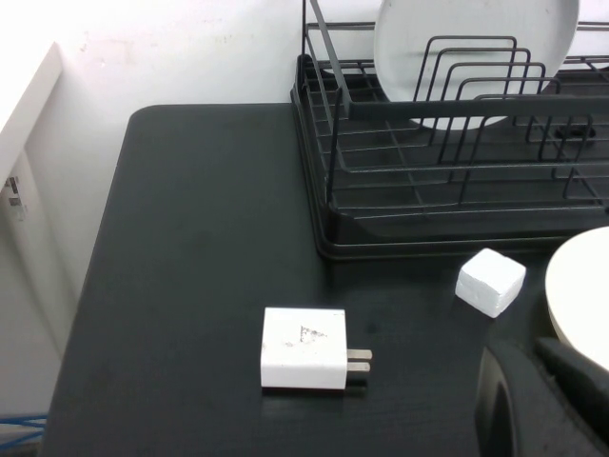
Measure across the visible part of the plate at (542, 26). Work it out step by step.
Actual span ≈ 18.2 cm
Opposite edges: (374, 50), (567, 50)
Span in the image = 567 − 374 = 193 px
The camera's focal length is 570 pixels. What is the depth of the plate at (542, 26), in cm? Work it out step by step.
Distance = focal length × actual span / span in the image = 570 × 18.2 / 193 = 53.8 cm
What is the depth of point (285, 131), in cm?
62.9
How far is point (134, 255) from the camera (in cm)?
46.6
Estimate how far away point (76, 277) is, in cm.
83.8
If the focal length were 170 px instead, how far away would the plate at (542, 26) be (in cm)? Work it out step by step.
Distance = focal length × actual span / span in the image = 170 × 18.2 / 193 = 16.0 cm
